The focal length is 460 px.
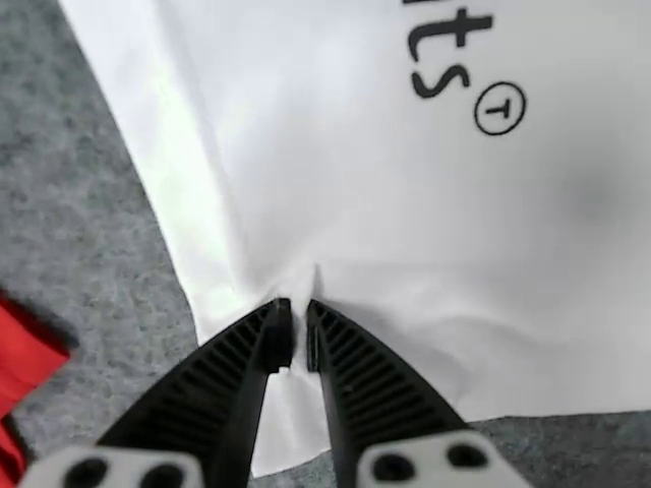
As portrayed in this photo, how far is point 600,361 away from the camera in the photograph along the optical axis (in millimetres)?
138

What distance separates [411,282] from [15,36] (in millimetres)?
110

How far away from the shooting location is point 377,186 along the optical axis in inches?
4.44

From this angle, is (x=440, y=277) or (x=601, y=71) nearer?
(x=601, y=71)

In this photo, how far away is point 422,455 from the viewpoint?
0.244ft

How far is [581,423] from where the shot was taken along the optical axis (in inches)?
5.93

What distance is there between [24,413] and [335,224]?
0.389 feet

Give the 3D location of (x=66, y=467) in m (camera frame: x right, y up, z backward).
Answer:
(-0.038, -0.036, -0.072)

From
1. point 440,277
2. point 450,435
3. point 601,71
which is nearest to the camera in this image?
point 450,435

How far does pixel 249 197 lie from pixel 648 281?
0.108m

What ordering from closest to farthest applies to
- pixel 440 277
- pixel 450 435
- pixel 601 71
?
pixel 450 435, pixel 601 71, pixel 440 277

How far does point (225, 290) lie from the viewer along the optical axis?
12.5 cm

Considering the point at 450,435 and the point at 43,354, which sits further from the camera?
the point at 43,354

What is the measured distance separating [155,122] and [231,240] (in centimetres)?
3.3

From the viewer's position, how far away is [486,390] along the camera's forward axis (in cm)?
14.0

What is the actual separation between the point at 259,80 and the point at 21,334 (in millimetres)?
95

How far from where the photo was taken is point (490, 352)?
0.434 feet

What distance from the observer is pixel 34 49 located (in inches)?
4.07

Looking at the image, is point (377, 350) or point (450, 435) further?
point (377, 350)

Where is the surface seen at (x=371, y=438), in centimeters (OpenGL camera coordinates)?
(1.1, -3.6, -8.3)

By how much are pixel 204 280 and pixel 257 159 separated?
0.037 metres

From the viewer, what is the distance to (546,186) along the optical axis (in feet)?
0.372

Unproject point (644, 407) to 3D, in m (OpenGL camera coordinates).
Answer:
(0.106, -0.054, -0.147)
